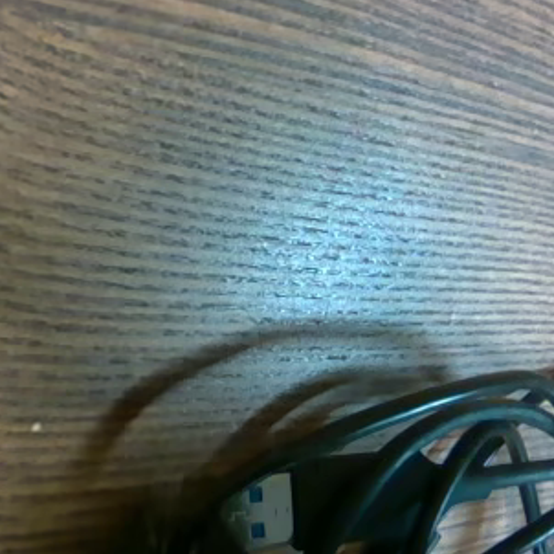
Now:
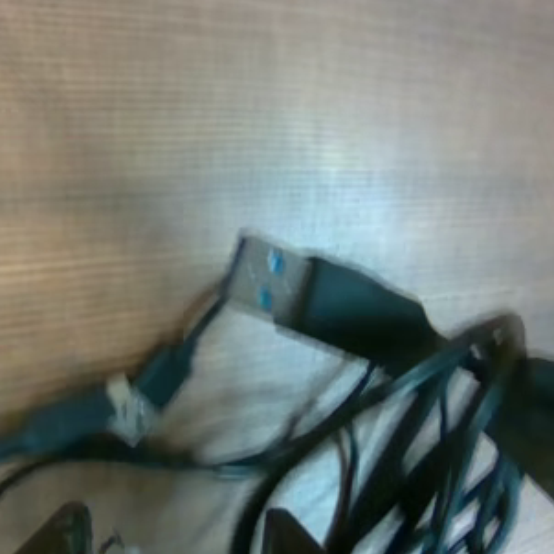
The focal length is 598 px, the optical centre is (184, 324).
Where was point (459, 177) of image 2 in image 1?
out of view
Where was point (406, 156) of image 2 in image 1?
out of view
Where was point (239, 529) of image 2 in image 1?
out of view
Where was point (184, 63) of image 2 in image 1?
[511, 200]
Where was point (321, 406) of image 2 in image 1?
out of view
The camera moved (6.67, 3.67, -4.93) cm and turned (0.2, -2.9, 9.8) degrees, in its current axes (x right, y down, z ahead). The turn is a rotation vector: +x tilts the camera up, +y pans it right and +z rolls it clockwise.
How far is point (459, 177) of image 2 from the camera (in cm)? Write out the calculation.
Same point in image 1: out of view, so can't triangulate
Estimated depth ≈ 22.6 cm
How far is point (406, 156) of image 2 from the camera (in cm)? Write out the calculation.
Same point in image 1: out of view, so can't triangulate
Estimated depth ≈ 21.1 cm
